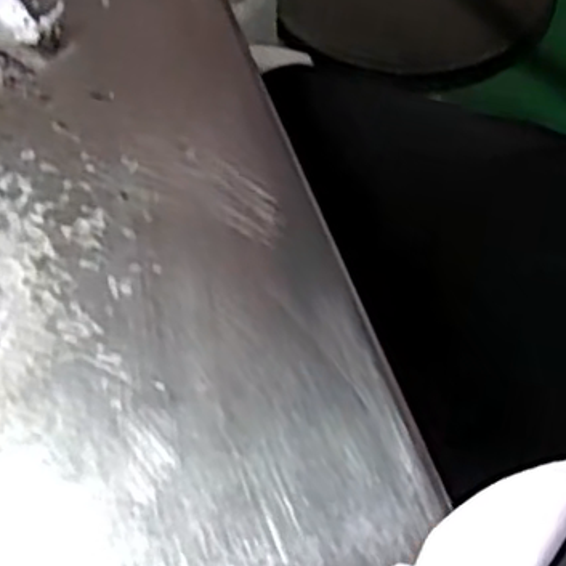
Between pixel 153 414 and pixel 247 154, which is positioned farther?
pixel 247 154

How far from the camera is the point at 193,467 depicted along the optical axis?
27.9 cm

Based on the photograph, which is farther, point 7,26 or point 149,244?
point 7,26

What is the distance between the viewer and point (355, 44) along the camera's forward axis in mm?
1281

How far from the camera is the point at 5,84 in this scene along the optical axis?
345 mm

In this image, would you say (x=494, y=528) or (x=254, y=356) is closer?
(x=494, y=528)

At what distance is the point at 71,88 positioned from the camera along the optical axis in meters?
0.343

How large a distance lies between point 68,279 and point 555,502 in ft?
0.657

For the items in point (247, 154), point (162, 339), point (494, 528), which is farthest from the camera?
point (247, 154)

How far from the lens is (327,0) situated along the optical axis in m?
1.277

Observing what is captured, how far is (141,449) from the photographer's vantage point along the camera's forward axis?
282mm

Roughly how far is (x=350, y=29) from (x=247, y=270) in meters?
1.032

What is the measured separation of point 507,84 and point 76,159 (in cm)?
104.2

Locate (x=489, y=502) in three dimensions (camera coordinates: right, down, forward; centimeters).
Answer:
(2.9, 3.1, 14.2)

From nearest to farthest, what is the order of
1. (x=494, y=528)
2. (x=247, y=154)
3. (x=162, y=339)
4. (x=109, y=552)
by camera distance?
(x=494, y=528) < (x=109, y=552) < (x=162, y=339) < (x=247, y=154)

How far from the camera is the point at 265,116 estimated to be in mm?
340

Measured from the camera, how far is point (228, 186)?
0.322 m

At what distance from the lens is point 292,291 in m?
0.303

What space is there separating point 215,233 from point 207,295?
0.89 inches

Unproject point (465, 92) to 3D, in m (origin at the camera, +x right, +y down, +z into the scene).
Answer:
(0.241, -0.253, 1.279)

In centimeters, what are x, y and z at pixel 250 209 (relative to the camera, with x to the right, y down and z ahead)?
(-1.1, -2.4, 31.8)

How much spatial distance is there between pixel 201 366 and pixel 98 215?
0.064 m

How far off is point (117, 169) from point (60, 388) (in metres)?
0.079
